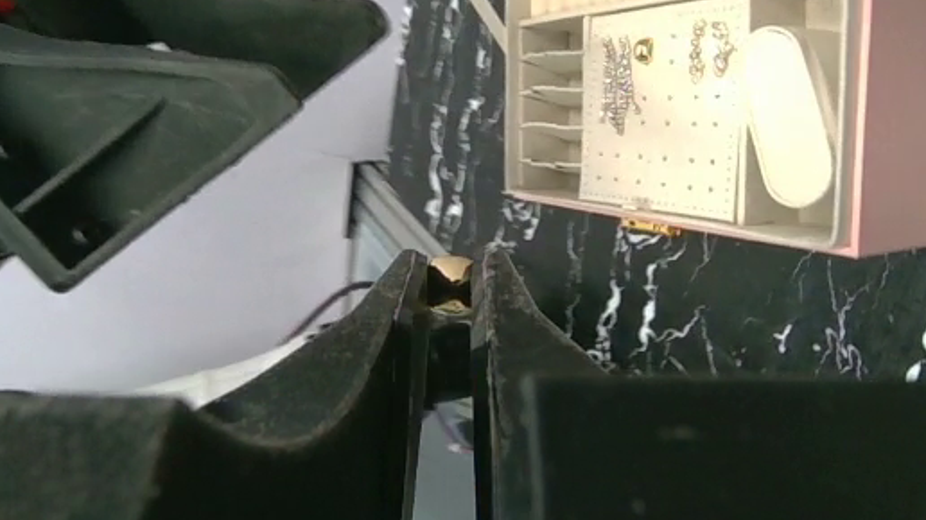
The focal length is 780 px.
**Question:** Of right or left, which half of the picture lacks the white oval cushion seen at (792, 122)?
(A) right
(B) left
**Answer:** B

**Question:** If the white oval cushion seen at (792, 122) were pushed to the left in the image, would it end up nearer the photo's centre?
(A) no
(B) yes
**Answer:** B

